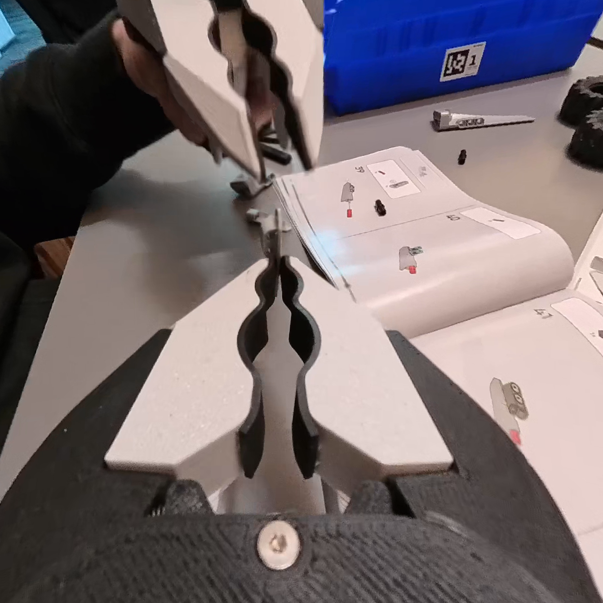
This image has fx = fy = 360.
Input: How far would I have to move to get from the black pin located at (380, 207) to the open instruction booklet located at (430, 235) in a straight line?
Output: 5.0 cm
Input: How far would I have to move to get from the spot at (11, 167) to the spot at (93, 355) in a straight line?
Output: 18.0 cm
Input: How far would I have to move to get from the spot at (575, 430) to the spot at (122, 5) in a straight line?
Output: 26.7 cm
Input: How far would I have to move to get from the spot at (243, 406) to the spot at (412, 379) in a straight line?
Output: 3.8 cm
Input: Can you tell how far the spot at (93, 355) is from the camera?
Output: 21.3 cm
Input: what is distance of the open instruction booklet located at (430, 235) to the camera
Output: 23.6 cm
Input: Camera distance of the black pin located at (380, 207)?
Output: 27.0 cm
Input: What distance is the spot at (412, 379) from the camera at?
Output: 8.3 cm
